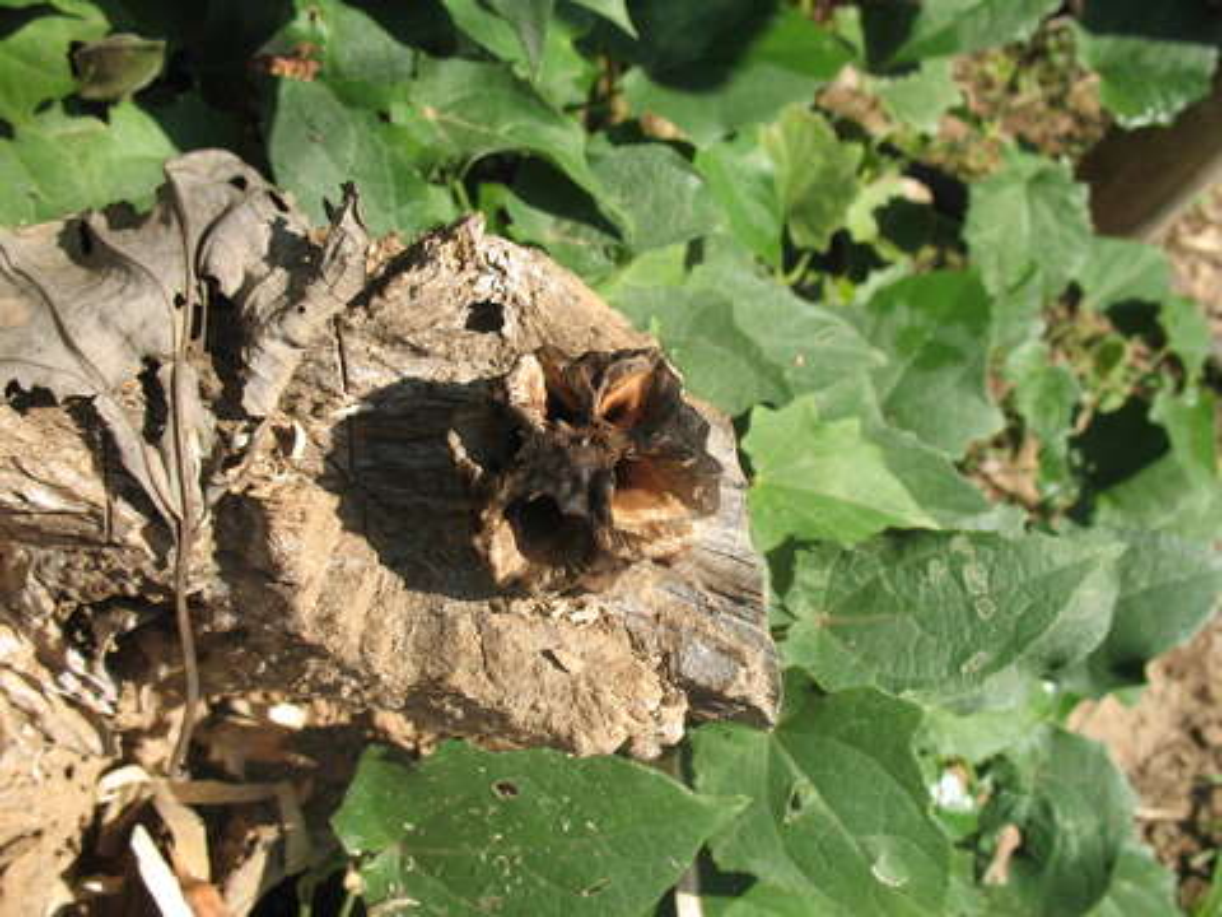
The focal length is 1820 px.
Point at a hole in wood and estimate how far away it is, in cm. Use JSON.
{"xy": [548, 533], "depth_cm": 36.2}
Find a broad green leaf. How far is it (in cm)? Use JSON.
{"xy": [948, 610], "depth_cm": 45.7}
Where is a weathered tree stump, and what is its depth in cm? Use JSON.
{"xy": [408, 536], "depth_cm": 38.2}
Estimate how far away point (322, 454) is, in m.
0.380
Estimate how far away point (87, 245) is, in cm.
39.2
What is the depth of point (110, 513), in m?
0.370
